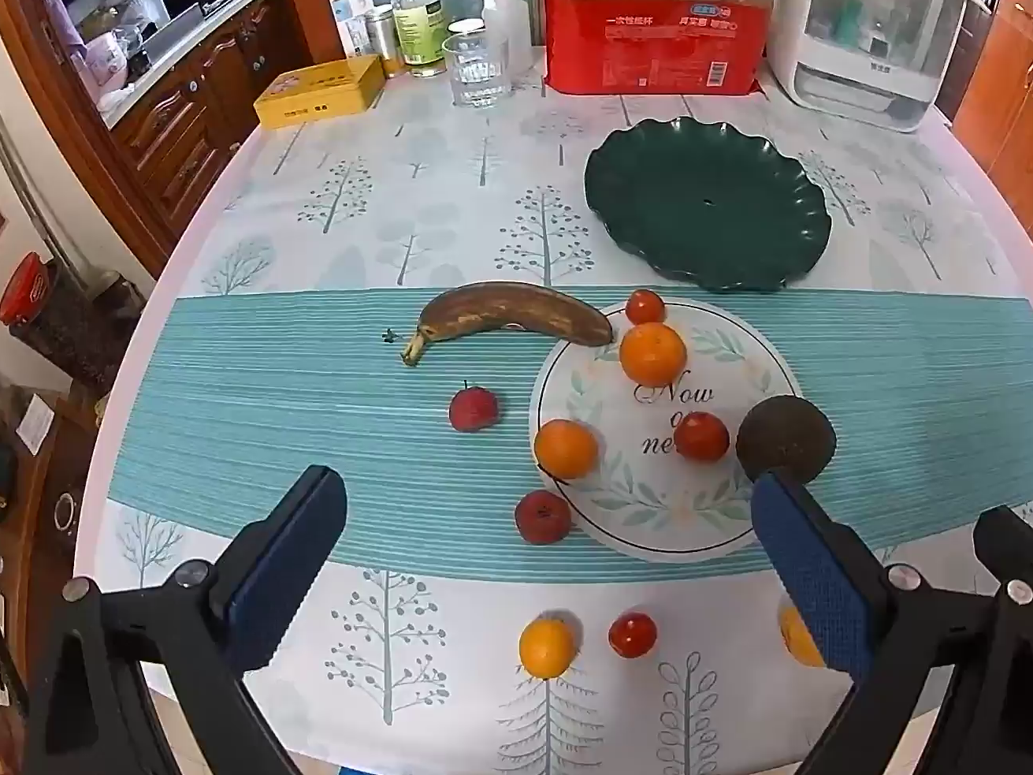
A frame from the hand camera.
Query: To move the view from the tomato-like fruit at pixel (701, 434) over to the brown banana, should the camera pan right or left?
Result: Left.
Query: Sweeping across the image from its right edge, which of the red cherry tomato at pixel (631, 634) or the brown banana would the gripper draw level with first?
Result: The red cherry tomato.
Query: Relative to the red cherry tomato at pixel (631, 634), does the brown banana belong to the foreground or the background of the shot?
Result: The background.
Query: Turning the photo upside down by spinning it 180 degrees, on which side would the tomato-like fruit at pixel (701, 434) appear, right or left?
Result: Left.
